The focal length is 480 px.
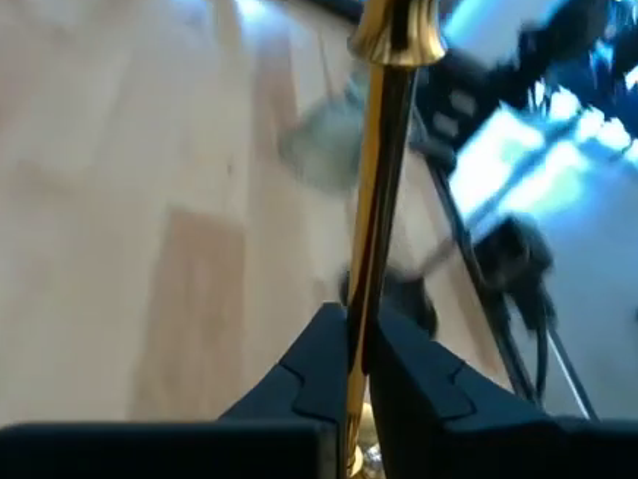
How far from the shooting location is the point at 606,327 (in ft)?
7.866

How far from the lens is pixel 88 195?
0.819 ft

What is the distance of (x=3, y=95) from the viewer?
26.6cm

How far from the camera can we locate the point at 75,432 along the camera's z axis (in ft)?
0.112

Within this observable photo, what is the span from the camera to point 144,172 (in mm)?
281

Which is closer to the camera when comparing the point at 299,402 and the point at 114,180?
the point at 299,402

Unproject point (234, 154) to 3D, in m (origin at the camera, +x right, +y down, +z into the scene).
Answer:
(-0.060, -0.060, 0.336)

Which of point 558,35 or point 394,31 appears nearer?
point 394,31

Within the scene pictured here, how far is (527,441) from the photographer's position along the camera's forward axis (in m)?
0.039

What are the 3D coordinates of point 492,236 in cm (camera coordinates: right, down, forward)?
(13.3, -0.2, 36.6)

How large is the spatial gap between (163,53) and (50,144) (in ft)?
0.515

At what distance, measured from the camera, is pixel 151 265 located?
23.9 cm

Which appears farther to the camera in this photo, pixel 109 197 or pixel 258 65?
pixel 258 65

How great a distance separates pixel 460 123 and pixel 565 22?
20.3 centimetres

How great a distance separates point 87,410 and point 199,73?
0.949 ft

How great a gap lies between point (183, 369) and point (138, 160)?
13.8cm

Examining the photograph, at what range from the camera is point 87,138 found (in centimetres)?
27.6

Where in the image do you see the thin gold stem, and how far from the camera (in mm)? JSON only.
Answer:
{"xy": [373, 227], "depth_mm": 83}
